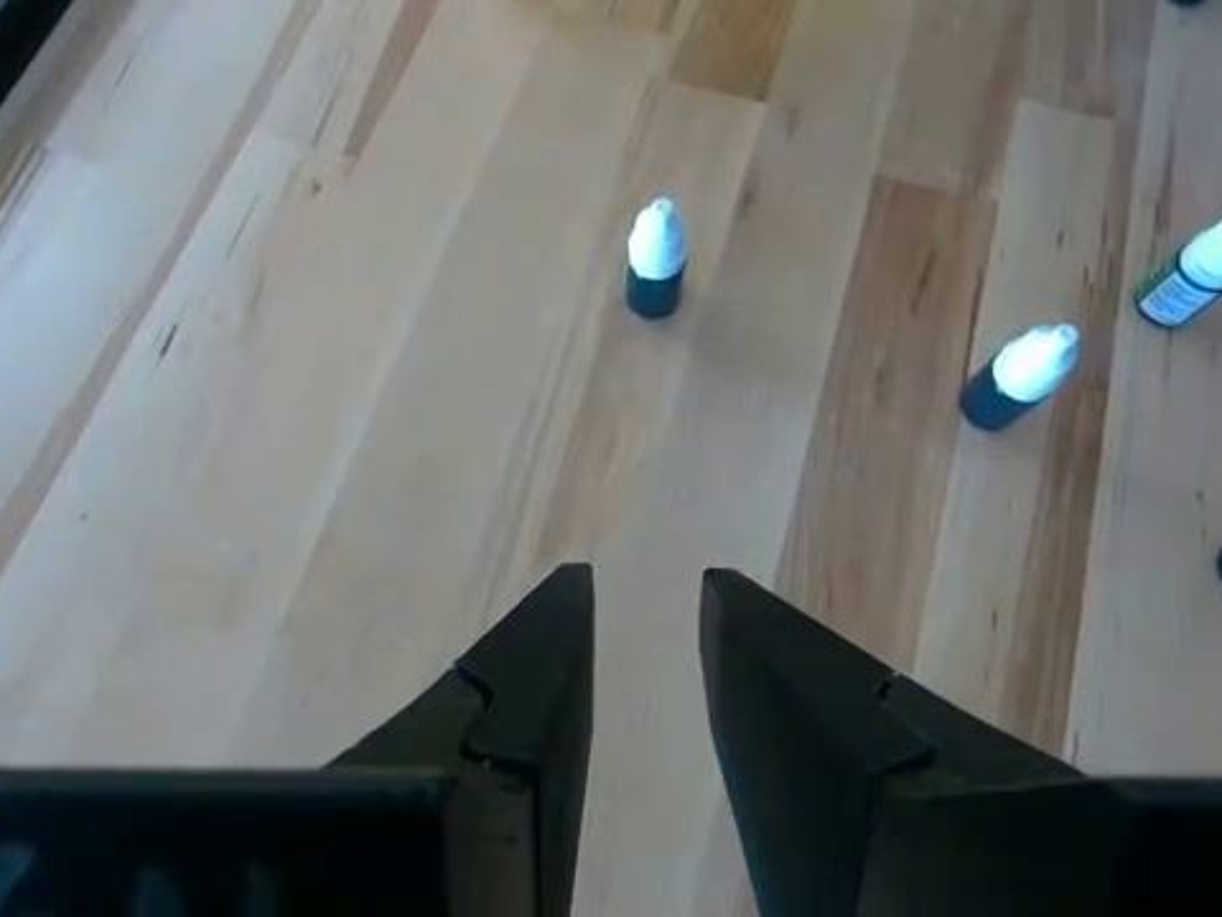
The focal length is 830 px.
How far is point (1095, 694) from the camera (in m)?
0.235
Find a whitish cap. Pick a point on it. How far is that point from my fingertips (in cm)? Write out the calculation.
Where the fingertips would meet: pixel (663, 612), depth ≈ 11.0 cm
Whitish cap: pixel (658, 245), depth ≈ 24.3 cm
Ahead = object depth - fingertip depth = 24.3 - 11.0 = 13.3 cm
Right of the fingertips ≈ 1.1 cm
Down from the fingertips ≈ -8.4 cm
Straight-line distance = sqrt(ahead^2 + right^2 + down^2) = sqrt(13.3^2 + 1.1^2 + (-8.4)^2) = 15.8 cm
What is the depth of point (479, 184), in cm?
29.7
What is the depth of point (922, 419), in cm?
26.5
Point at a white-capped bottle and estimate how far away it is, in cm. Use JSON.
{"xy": [1210, 266], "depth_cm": 24.7}
